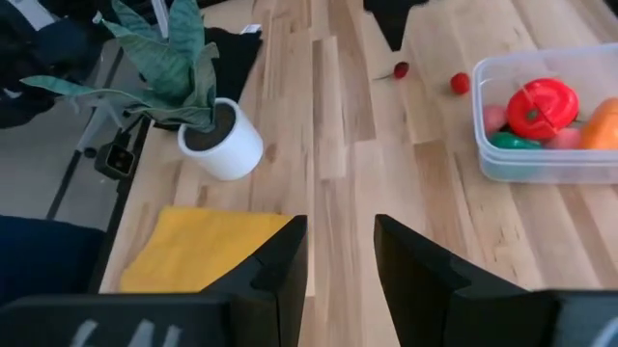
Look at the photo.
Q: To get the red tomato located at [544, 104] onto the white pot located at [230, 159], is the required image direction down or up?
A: Down
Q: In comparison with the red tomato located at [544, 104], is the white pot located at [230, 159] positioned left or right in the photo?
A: Left
